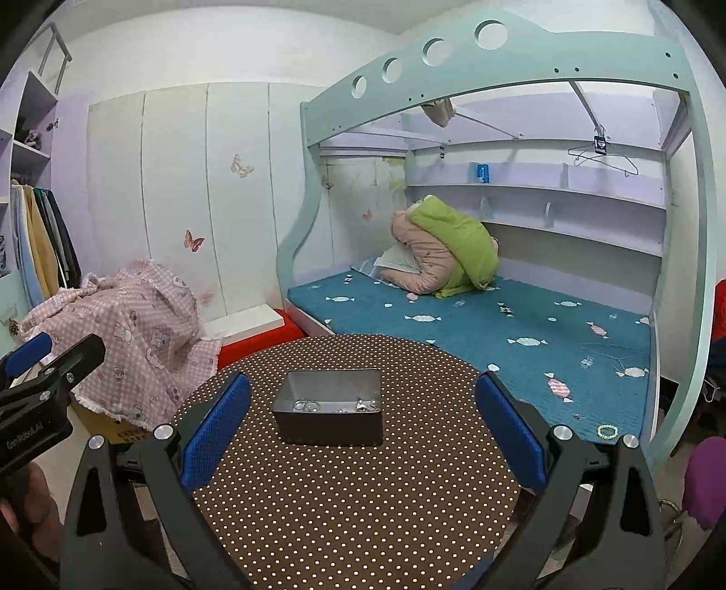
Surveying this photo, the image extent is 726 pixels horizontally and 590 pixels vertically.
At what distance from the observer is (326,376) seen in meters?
0.417

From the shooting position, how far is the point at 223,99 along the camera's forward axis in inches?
47.64

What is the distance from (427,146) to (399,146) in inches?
8.52

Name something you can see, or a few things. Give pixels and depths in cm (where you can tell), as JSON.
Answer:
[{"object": "pale green bead bracelet", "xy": [607, 431]}, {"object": "round brown polka-dot table", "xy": [354, 499], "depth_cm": 26.3}, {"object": "pink-green quilt", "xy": [447, 252], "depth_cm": 146.4}, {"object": "grey metal tin", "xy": [331, 406]}, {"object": "pink checked cloth", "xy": [132, 336], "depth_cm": 66.9}, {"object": "teal blanket", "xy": [499, 327], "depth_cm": 114.9}]

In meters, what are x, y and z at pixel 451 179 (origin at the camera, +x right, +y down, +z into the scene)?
(0.647, -0.842, 1.852)

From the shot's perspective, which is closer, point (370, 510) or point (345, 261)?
point (370, 510)

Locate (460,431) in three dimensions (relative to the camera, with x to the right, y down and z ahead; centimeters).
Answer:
(13.9, 19.3, 34.8)

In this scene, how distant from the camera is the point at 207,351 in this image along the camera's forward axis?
1.242 meters

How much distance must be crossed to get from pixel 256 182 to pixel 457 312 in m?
1.356

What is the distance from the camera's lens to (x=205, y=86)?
1.108 meters

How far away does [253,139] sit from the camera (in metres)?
1.409

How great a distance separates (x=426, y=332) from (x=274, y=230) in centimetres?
110.8

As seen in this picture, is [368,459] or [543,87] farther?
[543,87]

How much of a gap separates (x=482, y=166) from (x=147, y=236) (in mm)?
2072

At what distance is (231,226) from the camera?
4.894 feet

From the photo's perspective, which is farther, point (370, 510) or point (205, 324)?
point (205, 324)

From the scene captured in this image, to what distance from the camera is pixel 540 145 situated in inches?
49.96

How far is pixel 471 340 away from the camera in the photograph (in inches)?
42.94
